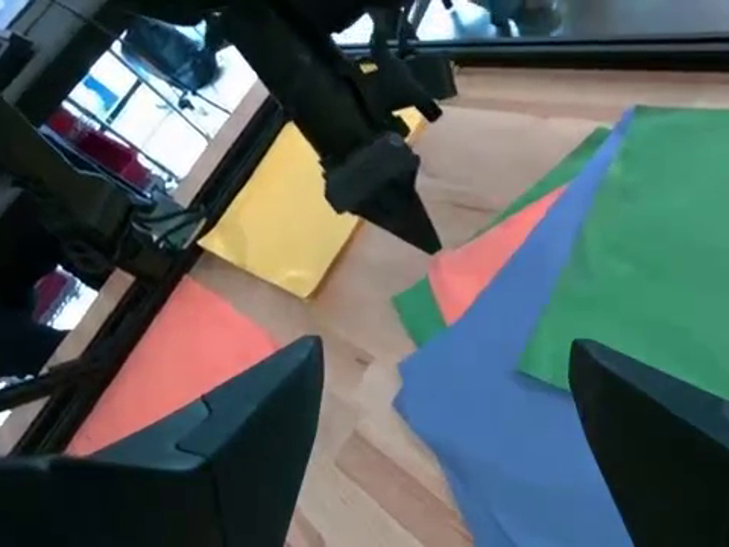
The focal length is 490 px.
distance camera the surface at 383,420
In inches, please. Roughly is fine.
15 inches
Is it the surface at 128,239 or the surface at 442,94 that's farther from the camera?
The surface at 128,239
Taking 20 inches as the threshold, is the surface at 720,357 beyond it from the camera?
No
Which of the surface at 576,461 and the surface at 290,108 is at the greater distance from the camera?
The surface at 290,108
